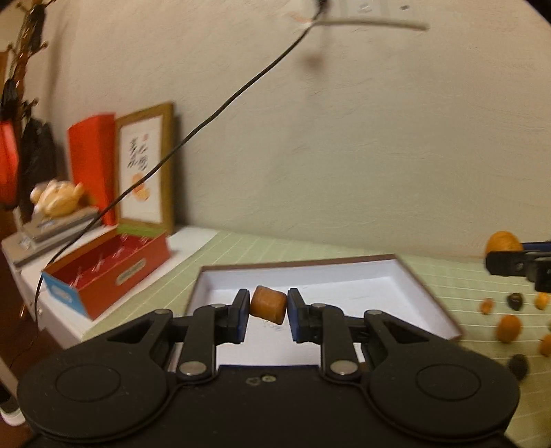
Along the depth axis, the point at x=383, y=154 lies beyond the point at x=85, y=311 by 15.5 centimeters.
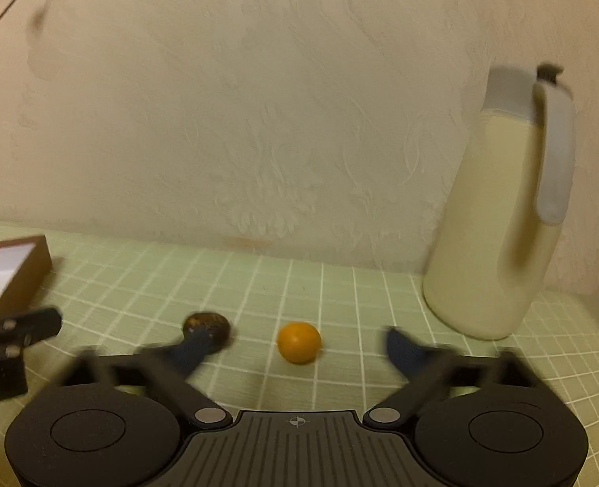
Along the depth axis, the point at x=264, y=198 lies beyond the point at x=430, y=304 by 6.7 centimeters.
